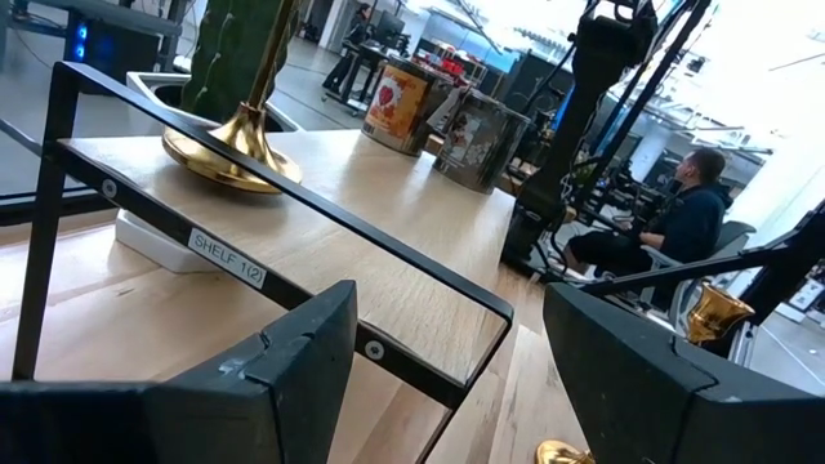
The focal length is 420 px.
From the camera's perspective, should a hand pushing the white label at (208,246) sideways away from the gripper start on its right or left side? right
Were the white label at (208,246) exchanged with an item placed at the very middle of the picture, in which direction, left or right, would the white label at (208,246) be carried? right
If the image is split into two equal columns numbered 0 and 1 from the left, which holds the gold holder at (241,134), column 1 or column 0? column 0
